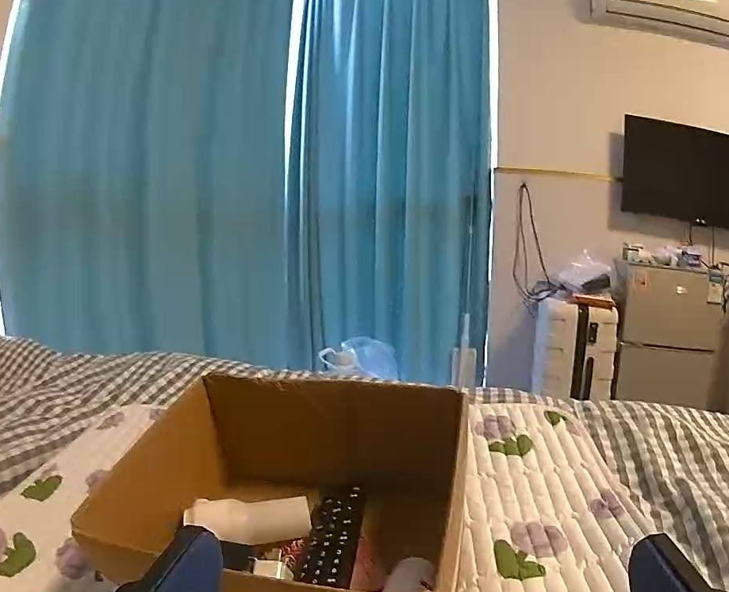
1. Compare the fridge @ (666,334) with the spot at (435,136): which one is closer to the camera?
the fridge @ (666,334)
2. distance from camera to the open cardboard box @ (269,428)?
around 0.38 m
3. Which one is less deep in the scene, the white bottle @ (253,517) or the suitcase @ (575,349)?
the white bottle
